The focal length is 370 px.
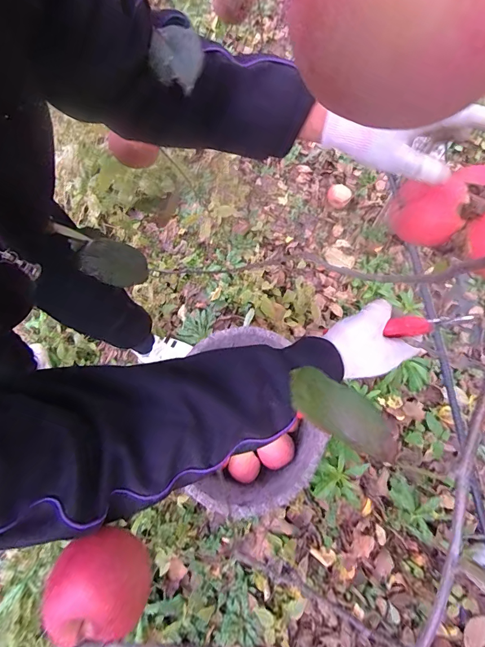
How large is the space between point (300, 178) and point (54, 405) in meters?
1.262

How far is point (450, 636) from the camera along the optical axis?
964 millimetres

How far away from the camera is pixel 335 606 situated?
95.3 cm

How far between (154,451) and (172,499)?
78.9cm

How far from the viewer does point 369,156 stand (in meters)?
0.334

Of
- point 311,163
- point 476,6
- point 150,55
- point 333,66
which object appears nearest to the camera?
point 476,6

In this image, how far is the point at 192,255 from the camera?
1.208 meters

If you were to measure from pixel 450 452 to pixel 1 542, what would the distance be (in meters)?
1.069

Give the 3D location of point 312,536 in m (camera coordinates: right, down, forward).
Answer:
(0.170, 0.514, 0.988)

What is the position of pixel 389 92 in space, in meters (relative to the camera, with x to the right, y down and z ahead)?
(0.041, -0.065, 0.098)

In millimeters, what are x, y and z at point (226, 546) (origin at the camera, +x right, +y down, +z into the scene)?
(-41, 525, 961)

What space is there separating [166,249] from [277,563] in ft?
3.095

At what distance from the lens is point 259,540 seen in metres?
0.965

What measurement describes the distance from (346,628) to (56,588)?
92.2 centimetres

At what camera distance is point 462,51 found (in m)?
0.081

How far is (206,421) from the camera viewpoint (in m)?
0.321

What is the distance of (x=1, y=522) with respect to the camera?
0.752 feet

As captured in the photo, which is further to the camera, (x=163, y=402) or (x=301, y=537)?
(x=301, y=537)

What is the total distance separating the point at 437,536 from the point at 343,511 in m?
0.229

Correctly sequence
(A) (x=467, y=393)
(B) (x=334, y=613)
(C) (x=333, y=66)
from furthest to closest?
(A) (x=467, y=393), (B) (x=334, y=613), (C) (x=333, y=66)

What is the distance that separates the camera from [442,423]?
3.503ft

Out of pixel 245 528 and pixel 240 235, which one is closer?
pixel 245 528

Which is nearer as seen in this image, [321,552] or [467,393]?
[321,552]
